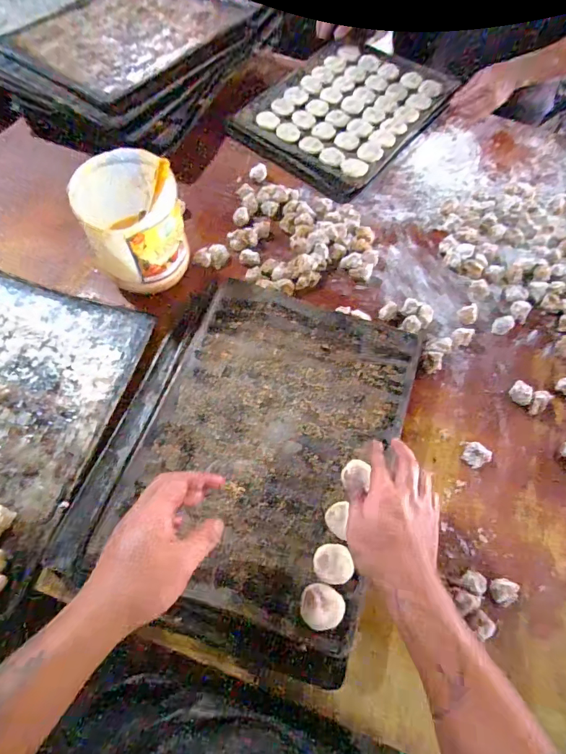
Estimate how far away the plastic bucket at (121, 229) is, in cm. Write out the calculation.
Edges: (129, 147), (129, 292)
Physical span: about 22.7 cm
Span in pixels = 292 - 147 = 145 px
Focal length: about 420 px
Depth = focal length * physical span / span in pixels = 420 * 22.7 / 145 = 65.8 cm
